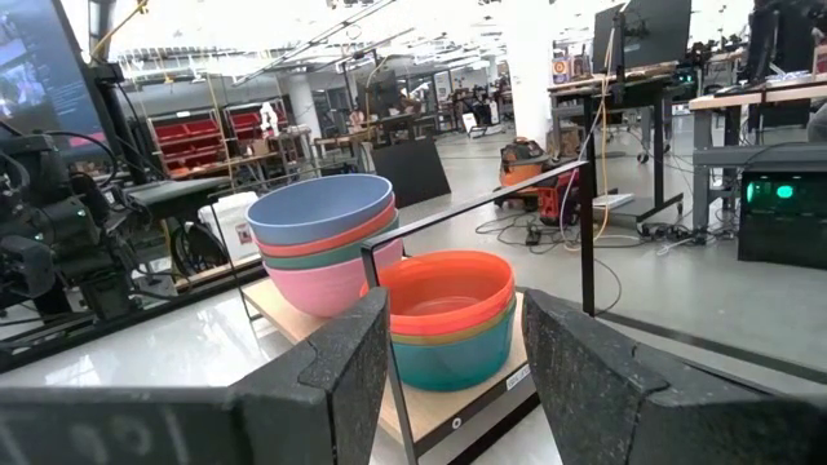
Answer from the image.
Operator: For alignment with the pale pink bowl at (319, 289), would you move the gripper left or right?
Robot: left
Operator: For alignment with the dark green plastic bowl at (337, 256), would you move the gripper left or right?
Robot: left
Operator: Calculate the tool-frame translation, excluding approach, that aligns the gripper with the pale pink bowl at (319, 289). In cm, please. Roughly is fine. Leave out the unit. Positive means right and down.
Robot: [-11, 14]
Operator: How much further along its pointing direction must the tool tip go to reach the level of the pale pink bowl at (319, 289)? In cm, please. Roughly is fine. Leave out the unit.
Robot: 27
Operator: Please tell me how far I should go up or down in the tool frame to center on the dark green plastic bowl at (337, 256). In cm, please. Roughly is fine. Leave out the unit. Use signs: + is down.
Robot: 10
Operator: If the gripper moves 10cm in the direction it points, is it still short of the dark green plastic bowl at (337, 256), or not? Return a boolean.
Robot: True
